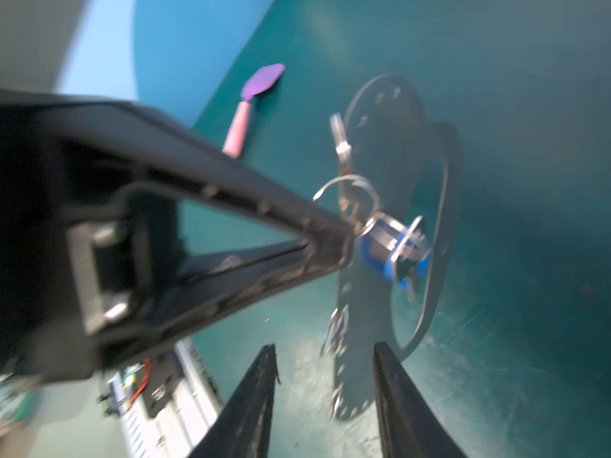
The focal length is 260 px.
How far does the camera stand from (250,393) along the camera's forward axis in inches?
2.89

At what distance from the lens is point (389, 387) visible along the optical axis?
0.076 metres

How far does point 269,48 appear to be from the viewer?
51.0 centimetres

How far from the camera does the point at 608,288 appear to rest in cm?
16.7

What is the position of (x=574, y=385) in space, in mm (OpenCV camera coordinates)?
(178, 97, 166)

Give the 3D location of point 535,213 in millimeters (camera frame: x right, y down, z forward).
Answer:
(191, -12, 200)

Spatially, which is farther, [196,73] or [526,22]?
[196,73]

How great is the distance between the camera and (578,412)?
16.3 centimetres

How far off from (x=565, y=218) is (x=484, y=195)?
0.189 feet

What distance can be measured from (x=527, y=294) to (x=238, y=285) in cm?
22.3

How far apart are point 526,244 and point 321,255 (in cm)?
20.7

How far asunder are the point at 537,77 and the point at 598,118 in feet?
0.210

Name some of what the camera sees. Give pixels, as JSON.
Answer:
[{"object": "blue-tagged keys", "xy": [393, 254]}]

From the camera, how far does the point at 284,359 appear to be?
28.8cm

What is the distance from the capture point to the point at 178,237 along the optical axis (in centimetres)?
7.7

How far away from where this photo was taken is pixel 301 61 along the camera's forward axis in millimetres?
436

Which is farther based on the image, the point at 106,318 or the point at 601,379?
the point at 601,379

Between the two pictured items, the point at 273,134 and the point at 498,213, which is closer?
the point at 498,213
